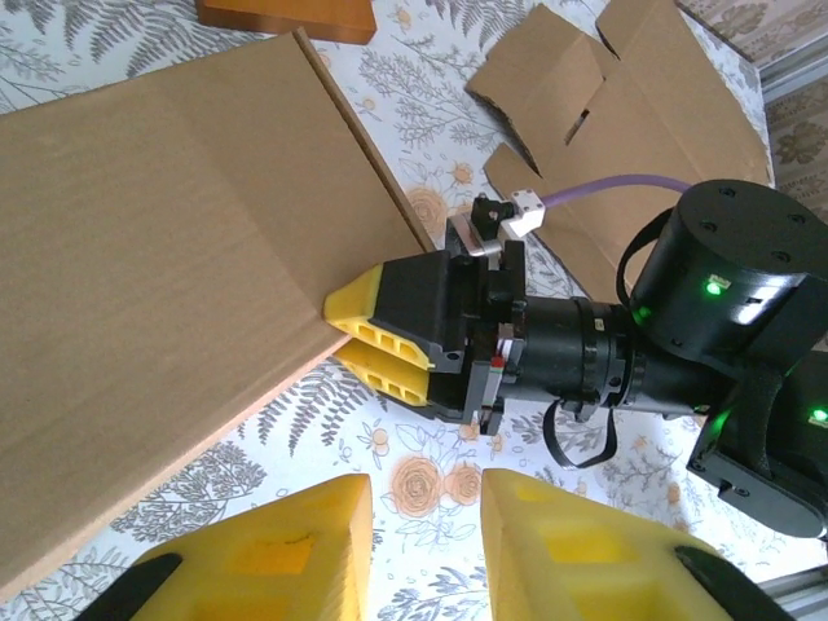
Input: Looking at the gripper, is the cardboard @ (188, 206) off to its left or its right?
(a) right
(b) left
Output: b
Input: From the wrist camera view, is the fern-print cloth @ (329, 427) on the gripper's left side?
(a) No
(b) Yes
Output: b
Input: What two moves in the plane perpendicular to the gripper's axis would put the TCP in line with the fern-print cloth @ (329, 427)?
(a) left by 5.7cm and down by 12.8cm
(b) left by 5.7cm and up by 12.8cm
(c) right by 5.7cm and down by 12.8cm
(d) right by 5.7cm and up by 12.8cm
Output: a
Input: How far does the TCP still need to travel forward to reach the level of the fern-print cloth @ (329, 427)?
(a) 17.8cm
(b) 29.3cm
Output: a
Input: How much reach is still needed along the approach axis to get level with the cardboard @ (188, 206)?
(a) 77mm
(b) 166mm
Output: b
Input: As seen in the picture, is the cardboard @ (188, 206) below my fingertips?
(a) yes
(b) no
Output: b
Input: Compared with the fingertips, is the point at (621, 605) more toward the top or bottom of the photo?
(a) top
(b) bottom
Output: b
